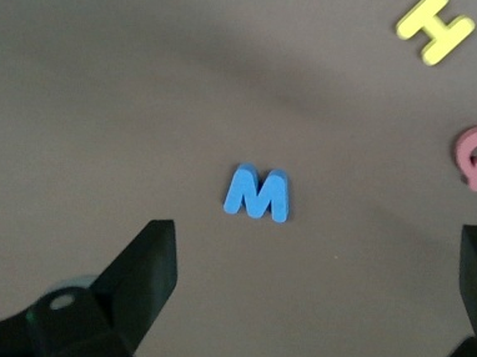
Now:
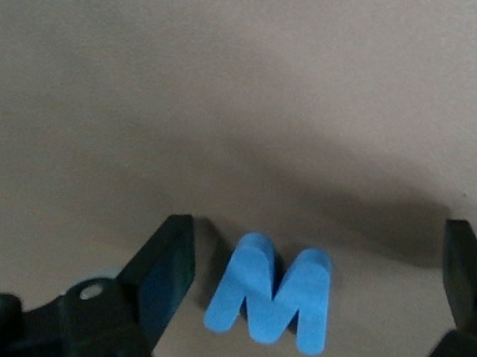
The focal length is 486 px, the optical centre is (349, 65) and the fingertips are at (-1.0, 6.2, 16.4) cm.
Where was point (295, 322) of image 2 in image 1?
[270, 206]
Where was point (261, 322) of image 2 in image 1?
[253, 208]
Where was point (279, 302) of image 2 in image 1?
[260, 197]
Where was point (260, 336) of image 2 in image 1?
[253, 214]
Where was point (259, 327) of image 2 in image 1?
[252, 210]
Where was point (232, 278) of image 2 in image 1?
[235, 186]
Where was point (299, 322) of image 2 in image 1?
[272, 206]
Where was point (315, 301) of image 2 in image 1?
[279, 195]
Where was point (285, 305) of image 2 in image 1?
[264, 198]
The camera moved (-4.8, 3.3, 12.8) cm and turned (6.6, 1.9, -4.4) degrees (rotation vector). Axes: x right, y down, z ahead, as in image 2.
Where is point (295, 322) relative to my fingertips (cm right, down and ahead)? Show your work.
Match in image 1: (270, 206)
Lens distortion: small
With the camera's turn undone = (270, 206) rotated by (-6.6, -1.9, 4.4) degrees = (236, 263)
Shift in x = 236 - 295 = -59 px
Pixels from centre = 236 - 349 = -113 px
Depth = (focal length * move right - pixels from centre * move ahead) / shift = (486 * (-4.8) - (-113) * 12.8) / (-59) = (-2332.8 - (-1446.4)) / (-59) = -886.4 / (-59) = 15.0 cm
Right of the camera = (x - centre x) * depth / focal length = (295 - 349) * 15.0 / 486 = -1.7 cm
Down from the camera = (y - centre y) * depth / focal length = (322 - 65) * 15.0 / 486 = 7.9 cm
Offset = (right, down, depth) - fingertips = (-1.7, 7.9, 15.0) - (-1.0, 6.2, 16.4) = (-0.7, 1.7, -1.4) cm
Between the fingers? maybe
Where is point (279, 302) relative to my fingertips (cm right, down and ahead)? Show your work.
Match in image 1: (260, 197)
Lens distortion: small
With the camera's turn undone = (260, 197) rotated by (-6.6, -1.9, 4.4) degrees = (227, 252)
Shift in x = 227 - 279 = -52 px
Pixels from centre = 227 - 349 = -122 px
Depth = (focal length * move right - pixels from centre * move ahead) / shift = (486 * (-4.8) - (-122) * 12.8) / (-52) = (-2332.8 - (-1561.6)) / (-52) = -771.2 / (-52) = 14.8 cm
Right of the camera = (x - centre x) * depth / focal length = (279 - 349) * 14.8 / 486 = -2.1 cm
Down from the camera = (y - centre y) * depth / focal length = (302 - 65) * 14.8 / 486 = 7.2 cm
Offset = (right, down, depth) - fingertips = (-2.1, 7.2, 14.8) - (-1.0, 6.2, 16.4) = (-1.1, 1.0, -1.6) cm
Between the fingers? yes
